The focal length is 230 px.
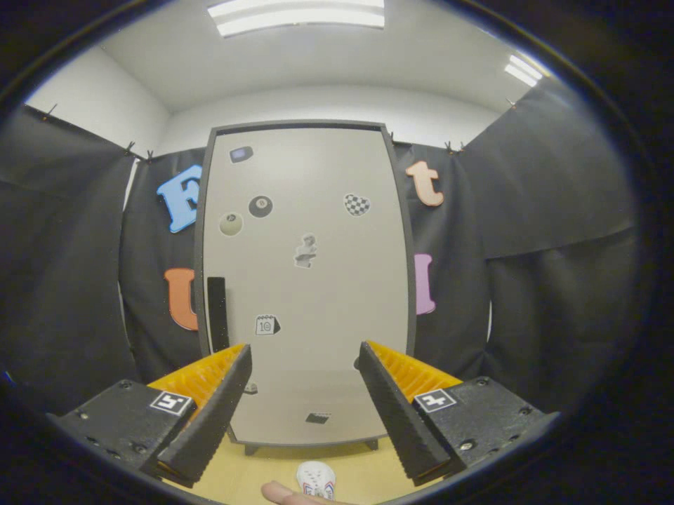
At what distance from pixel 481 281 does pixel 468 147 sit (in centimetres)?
78.9

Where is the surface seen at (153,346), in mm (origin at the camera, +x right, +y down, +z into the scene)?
(-810, 493, 707)

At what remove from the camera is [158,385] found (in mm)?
63

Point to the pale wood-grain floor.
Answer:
[258,473]

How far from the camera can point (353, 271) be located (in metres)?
0.369

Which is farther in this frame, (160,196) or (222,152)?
(160,196)

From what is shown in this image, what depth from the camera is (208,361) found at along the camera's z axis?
0.333 ft

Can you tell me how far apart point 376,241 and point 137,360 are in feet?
3.973

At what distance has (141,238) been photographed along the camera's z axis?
79.3cm

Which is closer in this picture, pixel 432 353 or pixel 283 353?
pixel 283 353

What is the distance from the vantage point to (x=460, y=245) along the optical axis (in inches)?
38.07

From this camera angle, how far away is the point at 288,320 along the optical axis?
1.134 feet

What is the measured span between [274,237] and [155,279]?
836 mm

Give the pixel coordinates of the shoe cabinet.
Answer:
(306, 281)

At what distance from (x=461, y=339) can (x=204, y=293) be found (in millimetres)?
1115

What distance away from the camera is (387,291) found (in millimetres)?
371

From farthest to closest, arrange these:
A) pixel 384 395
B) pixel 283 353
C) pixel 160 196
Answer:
pixel 160 196
pixel 283 353
pixel 384 395

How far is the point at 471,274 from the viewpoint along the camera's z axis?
953 millimetres

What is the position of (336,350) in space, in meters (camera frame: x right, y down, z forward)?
(0.004, 0.185, 0.349)
